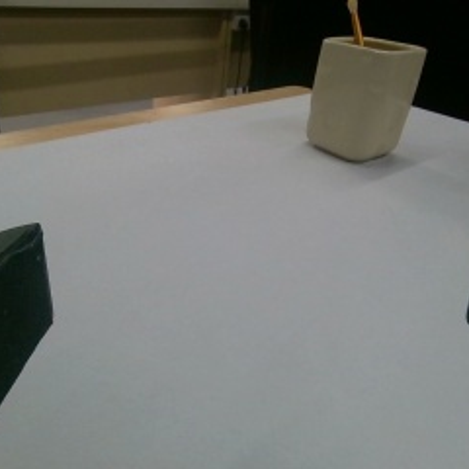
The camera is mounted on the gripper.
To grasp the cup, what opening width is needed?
9.8 cm
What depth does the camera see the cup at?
39.6 cm
